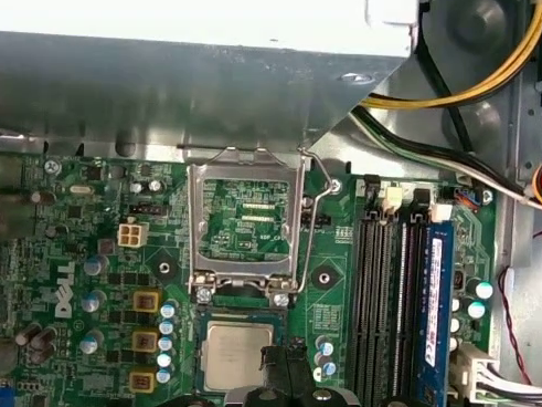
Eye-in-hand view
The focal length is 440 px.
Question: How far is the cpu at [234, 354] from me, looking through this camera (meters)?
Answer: roughly 0.200 meters

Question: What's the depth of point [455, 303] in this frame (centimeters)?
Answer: roughly 19.7 centimeters

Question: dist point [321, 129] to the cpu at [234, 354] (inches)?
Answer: roughly 4.5 inches

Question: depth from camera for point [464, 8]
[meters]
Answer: roughly 0.219 meters

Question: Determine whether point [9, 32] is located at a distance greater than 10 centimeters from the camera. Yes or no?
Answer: no

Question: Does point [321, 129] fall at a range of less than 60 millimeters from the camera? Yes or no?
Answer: no

